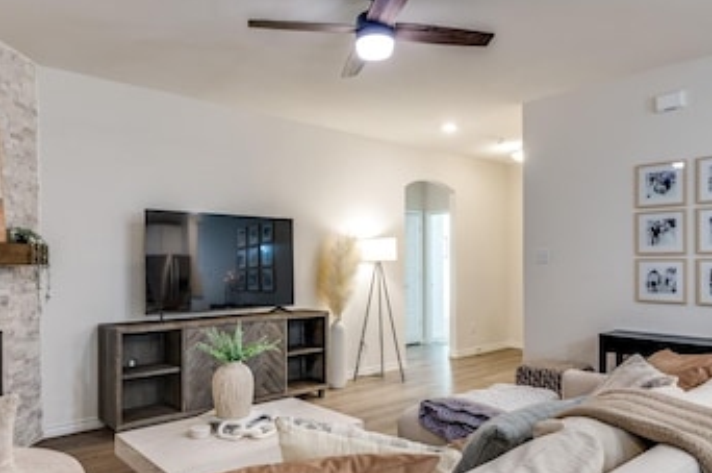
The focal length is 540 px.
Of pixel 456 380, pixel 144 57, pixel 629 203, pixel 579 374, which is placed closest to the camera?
pixel 579 374

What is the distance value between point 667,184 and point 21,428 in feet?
15.3

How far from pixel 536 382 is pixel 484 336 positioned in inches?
142

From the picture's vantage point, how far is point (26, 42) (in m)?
3.28

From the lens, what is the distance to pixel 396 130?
5572mm

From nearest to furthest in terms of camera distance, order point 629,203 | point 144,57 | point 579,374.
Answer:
point 579,374 < point 144,57 < point 629,203

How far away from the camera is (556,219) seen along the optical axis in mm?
4568

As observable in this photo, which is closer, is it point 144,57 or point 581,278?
point 144,57

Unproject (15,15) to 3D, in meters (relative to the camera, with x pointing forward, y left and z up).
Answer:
(2.92, 1.88, 1.21)

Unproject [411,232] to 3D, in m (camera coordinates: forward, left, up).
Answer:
(7.85, -0.75, 0.04)

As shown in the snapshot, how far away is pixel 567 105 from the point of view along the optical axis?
4544 millimetres

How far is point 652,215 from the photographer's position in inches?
162

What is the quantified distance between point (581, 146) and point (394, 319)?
2.68 meters

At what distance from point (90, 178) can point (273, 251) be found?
163 centimetres

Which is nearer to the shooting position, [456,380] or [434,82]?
[434,82]

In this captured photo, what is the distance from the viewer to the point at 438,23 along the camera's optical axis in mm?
3211

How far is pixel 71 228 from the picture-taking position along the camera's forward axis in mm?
3812

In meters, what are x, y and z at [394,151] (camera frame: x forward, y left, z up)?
(6.18, -0.40, 0.94)

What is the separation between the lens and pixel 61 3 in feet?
9.17

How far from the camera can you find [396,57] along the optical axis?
11.8ft

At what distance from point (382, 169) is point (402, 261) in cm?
106

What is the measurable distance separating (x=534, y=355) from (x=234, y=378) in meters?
2.96

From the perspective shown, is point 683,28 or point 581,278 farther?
point 581,278
